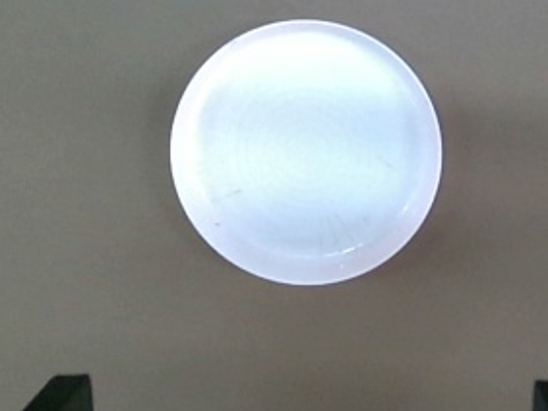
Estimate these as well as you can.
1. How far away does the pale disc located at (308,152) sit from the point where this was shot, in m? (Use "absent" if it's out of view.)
0.526 metres
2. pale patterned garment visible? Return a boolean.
false
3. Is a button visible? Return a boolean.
false
